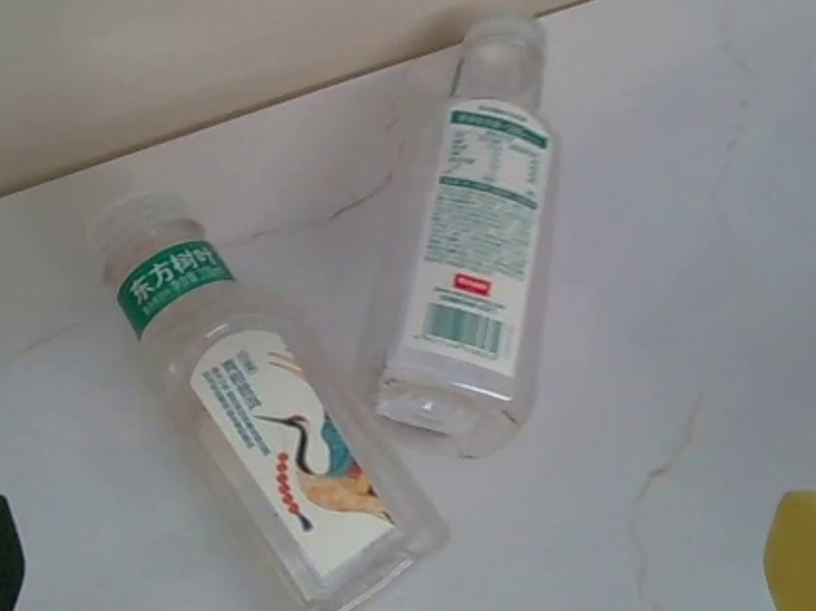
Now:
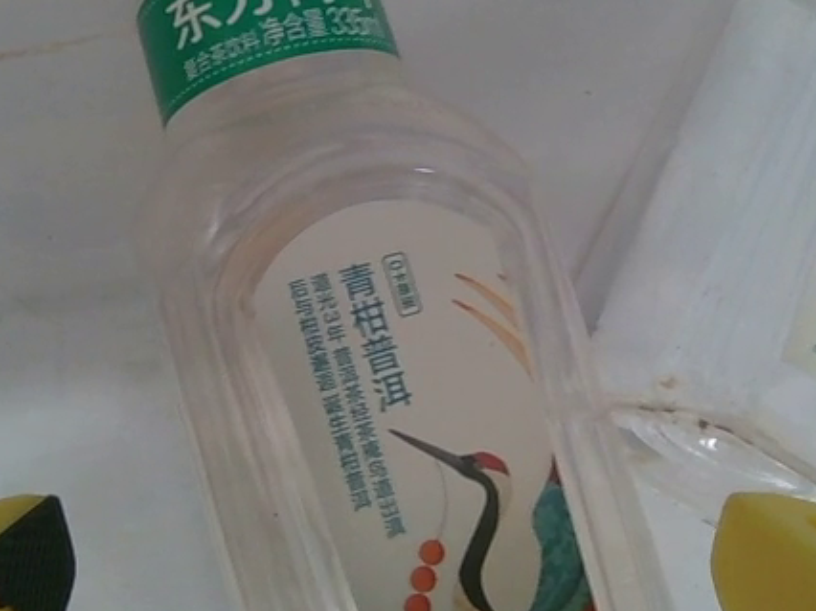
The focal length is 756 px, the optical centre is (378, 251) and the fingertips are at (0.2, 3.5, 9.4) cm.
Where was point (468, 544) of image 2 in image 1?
[296, 450]
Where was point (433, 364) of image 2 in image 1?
[266, 388]
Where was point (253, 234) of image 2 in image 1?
[186, 363]
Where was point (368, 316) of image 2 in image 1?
[236, 377]
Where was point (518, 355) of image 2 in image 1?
[300, 376]
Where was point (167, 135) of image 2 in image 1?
[142, 340]
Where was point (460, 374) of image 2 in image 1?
[278, 389]
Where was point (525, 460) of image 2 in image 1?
[313, 414]
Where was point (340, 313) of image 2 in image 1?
[225, 379]
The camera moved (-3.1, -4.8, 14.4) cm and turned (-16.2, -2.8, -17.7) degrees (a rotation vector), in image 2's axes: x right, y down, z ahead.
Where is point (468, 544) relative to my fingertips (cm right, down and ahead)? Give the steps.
Match in image 1: (296, 450)
Lens distortion: small
With the camera's turn undone = (296, 450) rotated by (16.2, 2.8, 17.7) degrees = (312, 207)
Disparity in y = 207 − 544 = -337 px
Pixels from centre = 207 − 251 = -44 px
Depth = (focal length × move down − pixels from centre × move ahead) ÷ disparity = (756 × (-4.8) − (-44) × 14.4) ÷ (-337) = (-3628.8 − (-633.6)) ÷ (-337) = -2995.2 ÷ (-337) = 8.9 cm
Right of the camera = (x − centre x) × depth ÷ focal length = (468 − 378) × 8.9 ÷ 756 = 1.1 cm
Down from the camera = (y − centre y) × depth ÷ focal length = (544 − 251) × 8.9 ÷ 756 = 3.4 cm
Offset = (right, down, depth) − fingertips = (1.1, 3.4, 8.9) − (0.2, 3.5, 9.4) = (0.9, -0.1, -0.5) cm
Between the fingers? yes
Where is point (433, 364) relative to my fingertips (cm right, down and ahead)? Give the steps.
Match in image 1: (266, 388)
Lens distortion: small
With the camera's turn undone = (266, 388) rotated by (16.2, 2.8, 17.7) degrees = (301, 141)
Disparity in y = 141 − 364 = -223 px
Pixels from centre = 141 − 251 = -110 px
Depth = (focal length × move down − pixels from centre × move ahead) ÷ disparity = (756 × (-4.8) − (-110) × 14.4) ÷ (-223) = (-3628.8 − (-1584)) ÷ (-223) = -2044.8 ÷ (-223) = 9.2 cm
Right of the camera = (x − centre x) × depth ÷ focal length = (433 − 378) × 9.2 ÷ 756 = 0.7 cm
Down from the camera = (y − centre y) × depth ÷ focal length = (364 − 251) × 9.2 ÷ 756 = 1.4 cm
Offset = (right, down, depth) − fingertips = (0.7, 1.4, 9.2) − (0.2, 3.5, 9.4) = (0.5, -2.1, -0.2) cm
Between the fingers? no
